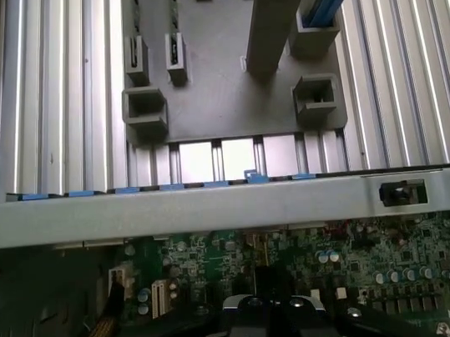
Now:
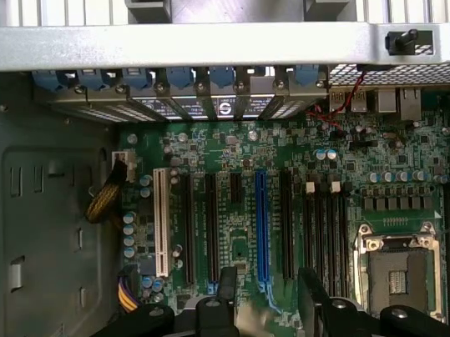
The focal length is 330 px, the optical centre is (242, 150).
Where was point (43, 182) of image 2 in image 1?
[34, 333]
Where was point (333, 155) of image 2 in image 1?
[336, 257]
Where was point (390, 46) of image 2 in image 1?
[384, 198]
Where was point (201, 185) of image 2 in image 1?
[202, 297]
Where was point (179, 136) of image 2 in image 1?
[177, 245]
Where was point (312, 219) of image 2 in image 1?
hidden
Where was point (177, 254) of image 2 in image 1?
out of view
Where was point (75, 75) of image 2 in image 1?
hidden
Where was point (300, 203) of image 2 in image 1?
hidden
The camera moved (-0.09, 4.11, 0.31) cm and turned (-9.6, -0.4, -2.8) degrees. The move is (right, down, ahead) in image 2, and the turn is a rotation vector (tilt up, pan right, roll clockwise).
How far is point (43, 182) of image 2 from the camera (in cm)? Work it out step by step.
In image 1: (34, 333)
Lens distortion: small
Without the rotation = (34, 333) rotated by (9.6, 0.4, 2.8) degrees = (45, 256)
Shift in y = 256 − 182 = 74 px
Pixels from centre = 256 − 150 = 106 px
Depth = (focal length × move down − pixels from centre × move ahead) ÷ shift = (330 × 4.11 − 106 × 0.31) ÷ 74 = (1356.3 − 32.86) ÷ 74 = 1323.44 ÷ 74 = 17.9 cm
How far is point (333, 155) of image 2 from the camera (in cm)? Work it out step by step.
In image 1: (336, 257)
Lens distortion: small
Without the rotation = (336, 257) rotated by (9.6, 0.4, 2.8) degrees = (331, 203)
Shift in y = 203 − 155 = 48 px
Pixels from centre = 203 − 150 = 53 px
Depth = (focal length × move down − pixels from centre × move ahead) ÷ shift = (330 × 4.11 − 53 × 0.31) ÷ 48 = (1356.3 − 16.43) ÷ 48 = 1339.87 ÷ 48 = 27.9 cm
